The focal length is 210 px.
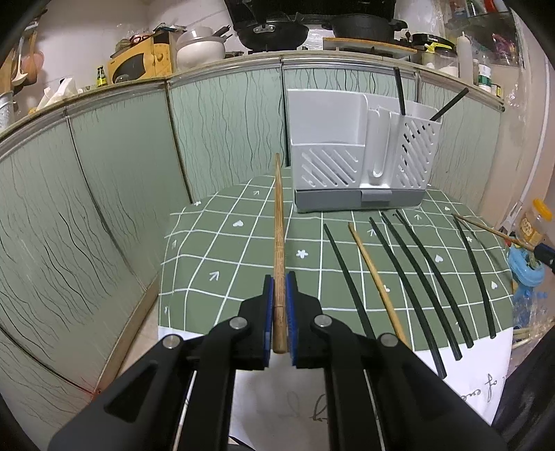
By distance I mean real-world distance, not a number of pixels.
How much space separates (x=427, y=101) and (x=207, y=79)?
0.75 m

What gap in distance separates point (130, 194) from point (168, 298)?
512 millimetres

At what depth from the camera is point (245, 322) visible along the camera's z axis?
7.8cm

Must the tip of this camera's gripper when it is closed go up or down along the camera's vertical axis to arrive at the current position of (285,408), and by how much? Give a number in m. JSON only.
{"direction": "down", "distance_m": 0.102}

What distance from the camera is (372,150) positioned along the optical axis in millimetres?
270

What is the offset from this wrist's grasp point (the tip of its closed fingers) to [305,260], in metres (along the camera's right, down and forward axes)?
(0.034, 0.001, 0.121)

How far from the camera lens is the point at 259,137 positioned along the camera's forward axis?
2.281 ft

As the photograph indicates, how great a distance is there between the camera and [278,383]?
141mm

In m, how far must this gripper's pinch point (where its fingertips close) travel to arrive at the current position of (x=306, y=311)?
0.05

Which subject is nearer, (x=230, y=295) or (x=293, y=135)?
(x=230, y=295)

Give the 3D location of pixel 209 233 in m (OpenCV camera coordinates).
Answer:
(-0.098, 0.005, 0.299)

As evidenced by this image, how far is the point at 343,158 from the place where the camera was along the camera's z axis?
278mm

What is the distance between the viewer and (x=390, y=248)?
0.25m

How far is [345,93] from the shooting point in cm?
23.5

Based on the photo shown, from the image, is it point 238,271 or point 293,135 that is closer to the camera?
point 238,271

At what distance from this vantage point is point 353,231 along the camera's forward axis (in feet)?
0.92

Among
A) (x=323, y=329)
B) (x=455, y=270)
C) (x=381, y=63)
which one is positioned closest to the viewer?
(x=323, y=329)

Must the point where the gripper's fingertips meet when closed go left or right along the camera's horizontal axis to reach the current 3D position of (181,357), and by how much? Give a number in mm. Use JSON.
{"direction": "left", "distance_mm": 33}

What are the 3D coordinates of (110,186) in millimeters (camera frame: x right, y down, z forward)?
(-488, -129, 476)

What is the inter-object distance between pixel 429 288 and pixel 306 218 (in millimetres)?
200

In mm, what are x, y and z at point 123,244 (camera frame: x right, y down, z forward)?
(-485, 46, 547)

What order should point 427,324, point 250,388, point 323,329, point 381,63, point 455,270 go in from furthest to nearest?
1. point 381,63
2. point 455,270
3. point 427,324
4. point 250,388
5. point 323,329

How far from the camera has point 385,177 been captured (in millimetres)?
297

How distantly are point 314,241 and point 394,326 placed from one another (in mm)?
148

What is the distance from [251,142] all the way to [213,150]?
0.16 meters

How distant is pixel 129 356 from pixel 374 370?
816mm
